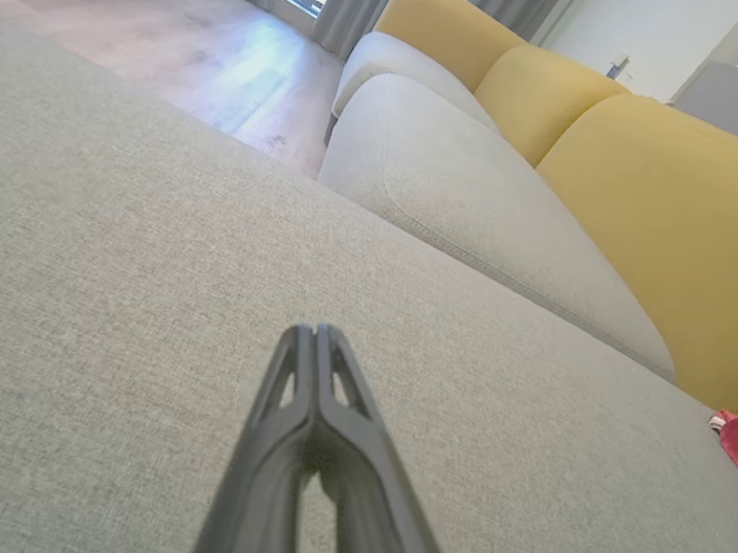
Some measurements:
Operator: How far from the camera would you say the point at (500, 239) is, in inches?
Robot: The camera is 28.0 in from the point at (500, 239).
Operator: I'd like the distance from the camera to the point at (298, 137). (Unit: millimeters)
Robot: It's about 1729 mm away.
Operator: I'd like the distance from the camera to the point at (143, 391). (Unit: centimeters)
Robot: 17.8 cm or so.
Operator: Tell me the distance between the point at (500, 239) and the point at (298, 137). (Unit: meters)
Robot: Close to 1.176 m.
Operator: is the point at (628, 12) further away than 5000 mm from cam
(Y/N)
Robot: N
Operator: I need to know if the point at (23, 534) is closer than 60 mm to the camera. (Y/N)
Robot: N
